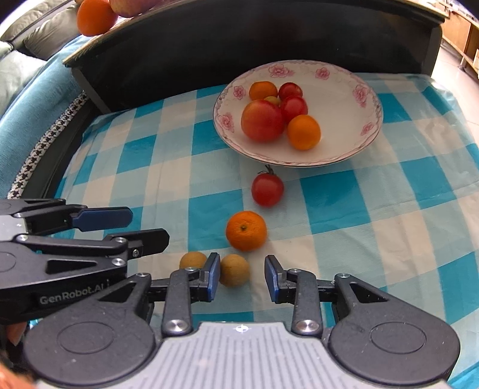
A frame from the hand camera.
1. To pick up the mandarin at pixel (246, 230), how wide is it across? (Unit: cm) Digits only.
3.2
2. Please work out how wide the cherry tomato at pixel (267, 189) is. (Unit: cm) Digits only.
2.9
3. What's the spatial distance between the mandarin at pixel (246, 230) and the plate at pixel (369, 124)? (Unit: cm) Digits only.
15.6
